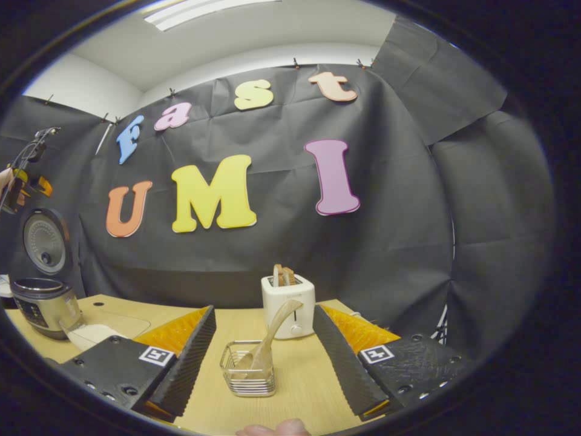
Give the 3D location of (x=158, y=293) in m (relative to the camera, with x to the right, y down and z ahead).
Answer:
(-0.555, 0.358, 0.652)

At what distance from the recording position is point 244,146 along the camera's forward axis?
0.760m

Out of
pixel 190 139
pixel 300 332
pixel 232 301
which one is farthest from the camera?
pixel 190 139

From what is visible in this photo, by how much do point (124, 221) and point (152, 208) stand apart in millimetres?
207

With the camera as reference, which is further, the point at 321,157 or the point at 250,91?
the point at 250,91

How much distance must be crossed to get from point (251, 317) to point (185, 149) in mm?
845

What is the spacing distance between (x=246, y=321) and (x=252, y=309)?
122mm

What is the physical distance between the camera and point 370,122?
2.314 ft

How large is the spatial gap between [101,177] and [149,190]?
53.0cm

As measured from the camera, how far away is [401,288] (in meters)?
0.601

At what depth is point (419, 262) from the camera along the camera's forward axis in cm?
59.7

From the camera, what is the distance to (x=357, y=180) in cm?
69.3

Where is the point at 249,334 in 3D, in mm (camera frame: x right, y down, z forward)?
(-102, 363, 454)

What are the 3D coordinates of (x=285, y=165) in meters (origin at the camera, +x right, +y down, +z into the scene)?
(-0.012, -0.224, 0.721)

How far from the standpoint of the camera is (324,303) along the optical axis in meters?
0.672

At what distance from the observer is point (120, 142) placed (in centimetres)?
85.8

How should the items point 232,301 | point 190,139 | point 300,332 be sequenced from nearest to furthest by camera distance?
point 300,332, point 232,301, point 190,139

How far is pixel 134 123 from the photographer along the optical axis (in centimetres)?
87.8

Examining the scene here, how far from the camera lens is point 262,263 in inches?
26.34

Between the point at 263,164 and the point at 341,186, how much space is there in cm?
30.1

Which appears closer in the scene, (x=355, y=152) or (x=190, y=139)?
(x=355, y=152)

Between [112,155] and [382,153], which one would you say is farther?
[112,155]

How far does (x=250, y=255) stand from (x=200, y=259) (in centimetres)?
19.7
